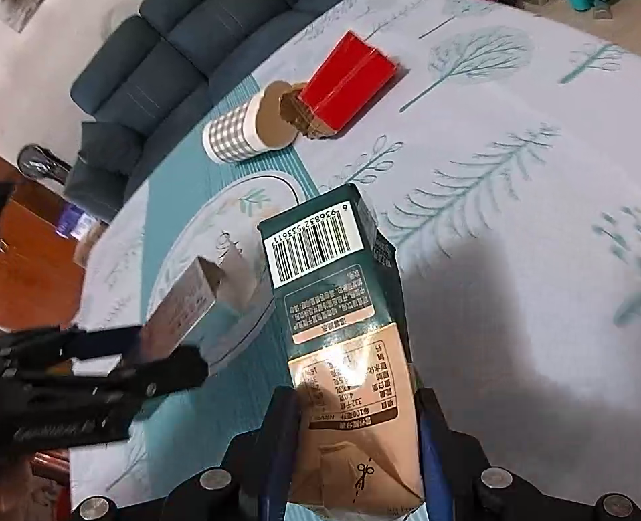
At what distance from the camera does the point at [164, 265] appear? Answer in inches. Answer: It's roughly 16.2 in from the lens.
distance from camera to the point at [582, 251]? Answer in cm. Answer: 15.9 cm, roughly.
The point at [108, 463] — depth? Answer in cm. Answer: About 30.9 cm from the camera.
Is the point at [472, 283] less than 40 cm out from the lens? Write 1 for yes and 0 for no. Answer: 1
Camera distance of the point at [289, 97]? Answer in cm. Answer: Its depth is about 33.6 cm.
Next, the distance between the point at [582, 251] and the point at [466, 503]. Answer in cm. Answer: Just about 14.0 cm.
